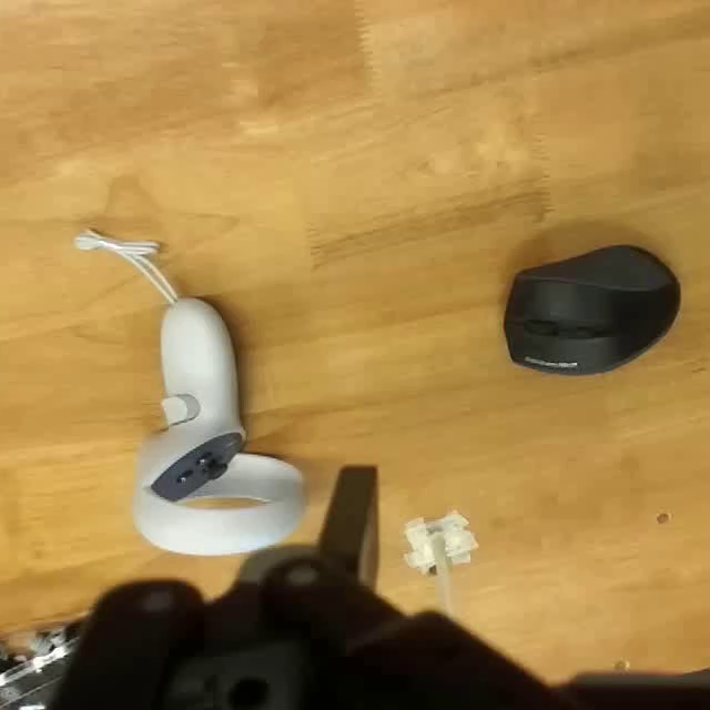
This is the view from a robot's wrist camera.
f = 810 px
[request] Calculate the distance from the white VR-type controller at pixel (188, 444) to the mouse at pixel (589, 316). Report lengths in centimeters. Digits only.
[reply] 22.7
[request] What's your best estimate of how long the mouse is in centimeters? Digits only.
[reply] 10.2
[request] Please work out how wide the mouse is. Report lengths in centimeters. Digits only.
[reply] 6.7
